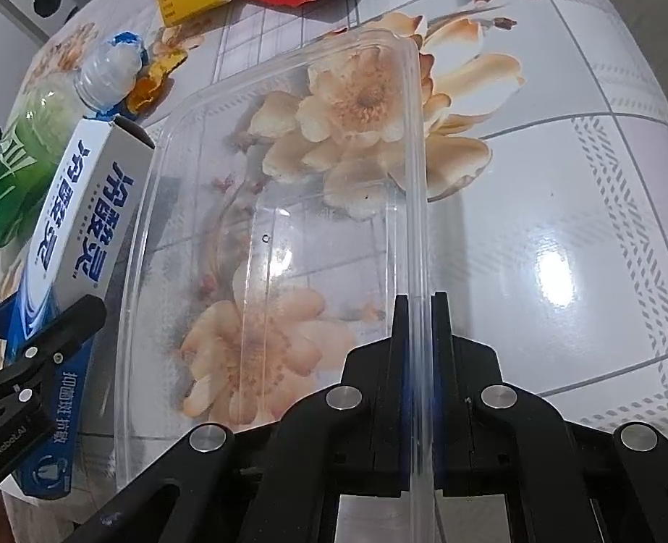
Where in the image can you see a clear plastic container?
(283,233)

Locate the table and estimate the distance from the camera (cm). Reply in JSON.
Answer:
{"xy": [595, 161], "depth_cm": 14.2}

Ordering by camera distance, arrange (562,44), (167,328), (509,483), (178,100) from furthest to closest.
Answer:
(178,100)
(167,328)
(562,44)
(509,483)

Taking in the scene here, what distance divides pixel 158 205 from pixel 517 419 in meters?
0.212

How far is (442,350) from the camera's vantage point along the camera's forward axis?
0.094 m

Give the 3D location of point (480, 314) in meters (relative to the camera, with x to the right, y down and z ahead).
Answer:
(0.049, 0.015, 0.145)

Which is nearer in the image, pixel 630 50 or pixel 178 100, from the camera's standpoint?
pixel 630 50

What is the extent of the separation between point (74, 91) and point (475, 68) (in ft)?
0.931

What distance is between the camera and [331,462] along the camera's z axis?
7.2cm

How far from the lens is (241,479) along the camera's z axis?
73 mm

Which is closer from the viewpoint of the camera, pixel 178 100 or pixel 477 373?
pixel 477 373

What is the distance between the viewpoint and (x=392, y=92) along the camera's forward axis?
0.582ft

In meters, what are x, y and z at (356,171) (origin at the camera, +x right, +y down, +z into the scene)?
(0.009, -0.042, 0.183)

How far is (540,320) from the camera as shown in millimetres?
135

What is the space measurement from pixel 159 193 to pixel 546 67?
20.4 centimetres

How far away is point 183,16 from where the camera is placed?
0.282 m

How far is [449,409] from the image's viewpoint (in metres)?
0.081

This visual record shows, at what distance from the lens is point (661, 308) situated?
0.121 meters

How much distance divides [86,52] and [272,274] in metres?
0.425
